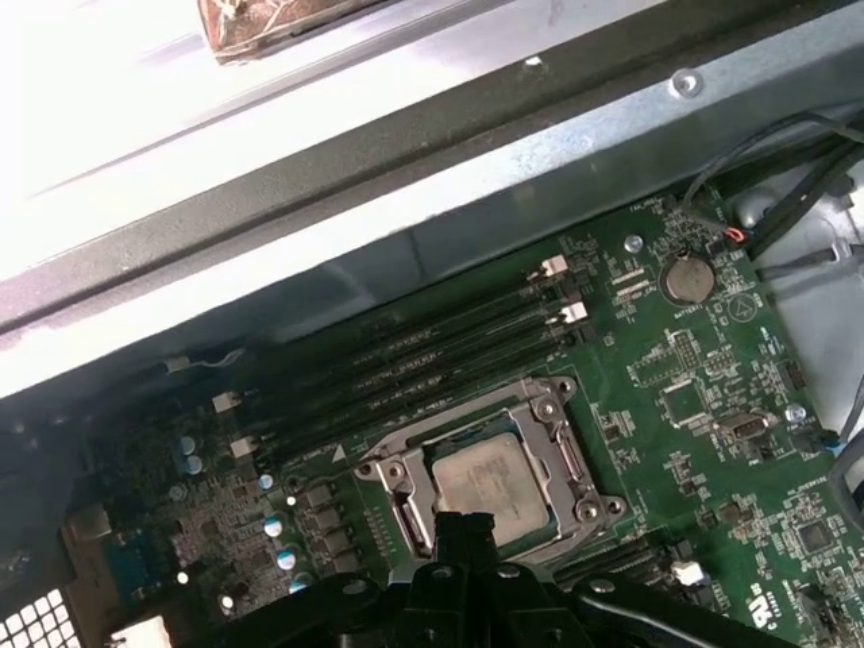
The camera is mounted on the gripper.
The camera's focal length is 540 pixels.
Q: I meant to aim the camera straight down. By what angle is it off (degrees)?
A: approx. 6°
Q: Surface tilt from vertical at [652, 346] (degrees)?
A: approx. 87°
